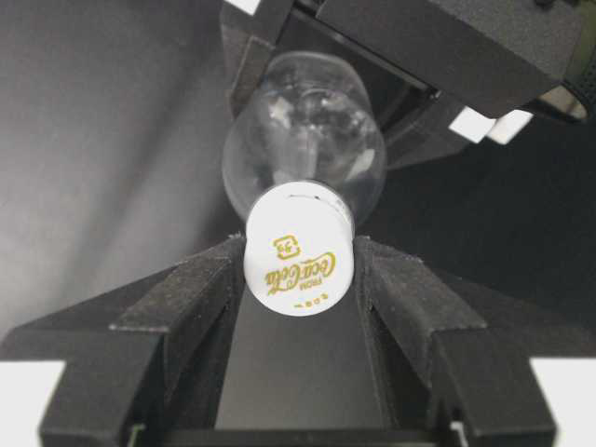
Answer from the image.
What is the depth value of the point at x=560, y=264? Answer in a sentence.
Its depth is about 38.0 cm.
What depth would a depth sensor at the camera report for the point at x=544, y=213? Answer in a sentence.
The point at x=544, y=213 sits about 36.7 cm away.
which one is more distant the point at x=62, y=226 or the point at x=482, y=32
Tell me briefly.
the point at x=62, y=226
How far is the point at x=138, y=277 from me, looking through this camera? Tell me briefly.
39.2 cm from the camera.
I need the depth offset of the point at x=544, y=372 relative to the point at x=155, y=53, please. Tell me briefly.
Estimated -26.1 cm.
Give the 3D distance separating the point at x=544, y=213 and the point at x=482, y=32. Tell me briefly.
Just about 26.1 cm.
